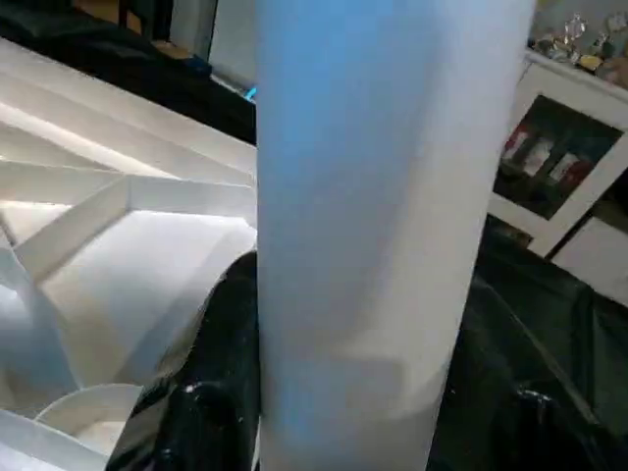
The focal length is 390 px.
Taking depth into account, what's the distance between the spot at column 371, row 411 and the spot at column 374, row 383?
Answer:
about 0.7cm
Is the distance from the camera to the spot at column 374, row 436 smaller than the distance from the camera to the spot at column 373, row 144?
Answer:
nope
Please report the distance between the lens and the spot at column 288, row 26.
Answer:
about 5.5cm
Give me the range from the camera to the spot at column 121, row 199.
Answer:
about 29.5cm
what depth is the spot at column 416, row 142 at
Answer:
about 5.7cm
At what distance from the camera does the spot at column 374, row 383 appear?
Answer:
about 7.6cm
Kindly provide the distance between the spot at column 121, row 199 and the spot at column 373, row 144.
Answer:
about 28.2cm
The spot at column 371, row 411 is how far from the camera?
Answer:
about 7.8cm
